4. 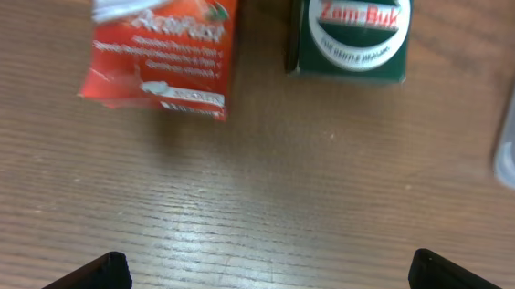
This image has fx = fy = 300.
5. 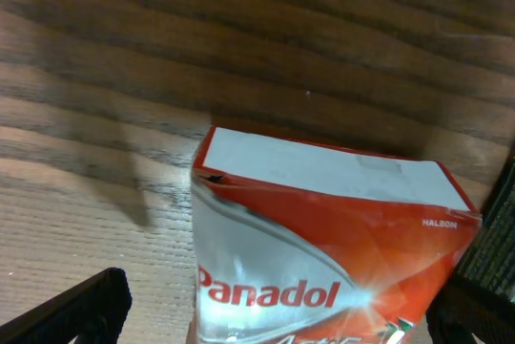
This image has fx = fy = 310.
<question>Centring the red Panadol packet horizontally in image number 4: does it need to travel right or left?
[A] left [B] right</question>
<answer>B</answer>
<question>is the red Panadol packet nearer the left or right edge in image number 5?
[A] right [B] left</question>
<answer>A</answer>
